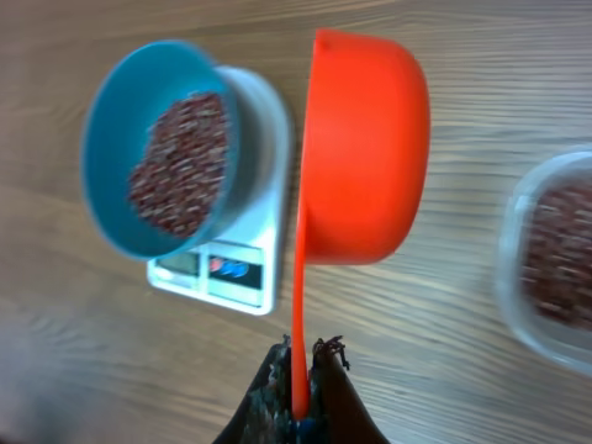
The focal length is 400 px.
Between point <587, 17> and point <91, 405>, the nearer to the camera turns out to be point <587, 17>.
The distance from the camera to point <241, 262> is 0.368m.
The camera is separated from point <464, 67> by 0.295m.
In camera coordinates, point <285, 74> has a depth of 0.374m.
